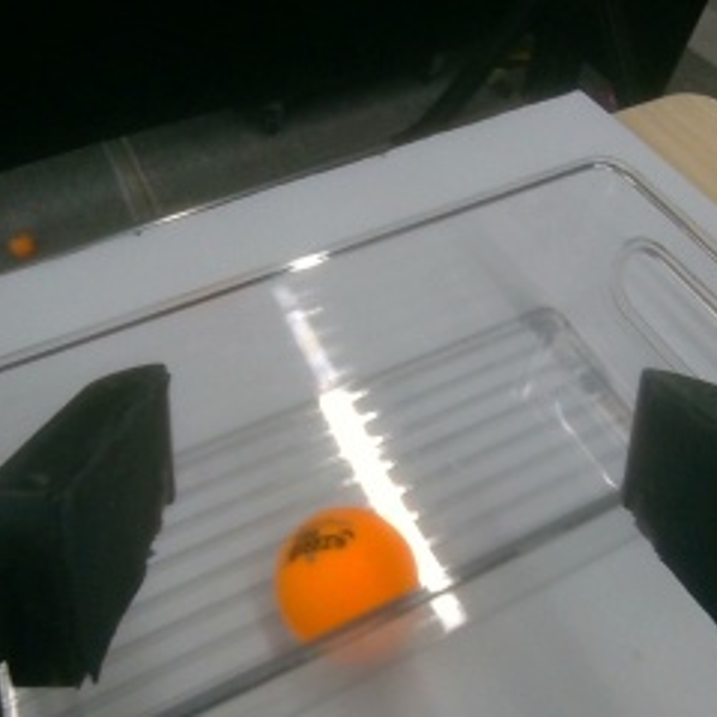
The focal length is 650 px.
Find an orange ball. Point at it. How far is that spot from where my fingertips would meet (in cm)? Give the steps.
Where the fingertips would meet: pixel (390, 396), depth ≈ 11.2 cm
Orange ball: pixel (348, 572), depth ≈ 16.5 cm
Forward = object depth - fingertip depth = 16.5 - 11.2 = 5.3 cm
Right of the fingertips ≈ -0.7 cm
Down from the fingertips ≈ 4.8 cm
Straight-line distance = √(forward² + right² + down²) = √(5.3² + (-0.7)² + 4.8²) = 7.2 cm
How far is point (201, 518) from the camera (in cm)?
21.4
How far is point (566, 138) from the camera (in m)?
0.332
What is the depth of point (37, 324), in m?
0.265
